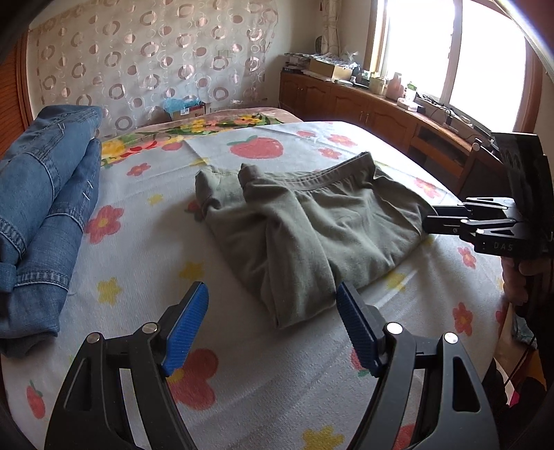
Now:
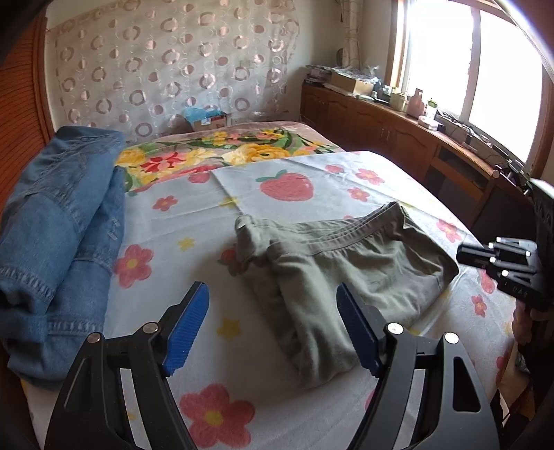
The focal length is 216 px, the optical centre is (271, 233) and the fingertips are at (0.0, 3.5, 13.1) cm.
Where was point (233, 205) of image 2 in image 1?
[203, 164]
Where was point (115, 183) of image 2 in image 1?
[92, 152]
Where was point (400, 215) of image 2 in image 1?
[371, 166]
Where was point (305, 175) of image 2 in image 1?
[275, 139]
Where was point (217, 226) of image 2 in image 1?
[186, 182]
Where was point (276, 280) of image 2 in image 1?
[237, 216]
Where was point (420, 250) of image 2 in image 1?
[394, 198]
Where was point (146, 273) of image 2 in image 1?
[116, 228]
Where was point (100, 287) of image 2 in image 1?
[70, 239]
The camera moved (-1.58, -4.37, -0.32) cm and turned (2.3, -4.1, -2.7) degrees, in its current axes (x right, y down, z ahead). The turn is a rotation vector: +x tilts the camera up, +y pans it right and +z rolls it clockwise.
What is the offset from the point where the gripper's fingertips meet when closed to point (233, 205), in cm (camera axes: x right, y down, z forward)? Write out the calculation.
Match in image 1: (203, 164)
Lens distortion: too large to triangulate
Depth by eye: about 26.1 cm
Right of the camera = (x - centre x) * depth / focal length = (233 - 271) * 26.1 / 216 = -4.6 cm
Down from the camera = (y - centre y) * depth / focal length = (205 - 233) * 26.1 / 216 = -3.4 cm
From the fingertips = (right, down, depth) - fingertips = (-4.6, -3.4, 26.1) - (0.0, 3.5, 13.1) = (-4.6, -6.9, 13.0) cm
Between the fingers? no
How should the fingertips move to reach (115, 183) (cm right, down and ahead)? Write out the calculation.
Match in image 1: (92, 152)
Lens distortion: too large to triangulate
Depth by eye: about 20.9 cm
Right of the camera: about -19.1 cm
Down from the camera: about -6.2 cm
From the fingertips = (right, down, depth) - fingertips = (-19.1, -6.2, 20.9) - (0.0, 3.5, 13.1) = (-19.1, -9.7, 7.8) cm
Between the fingers? no
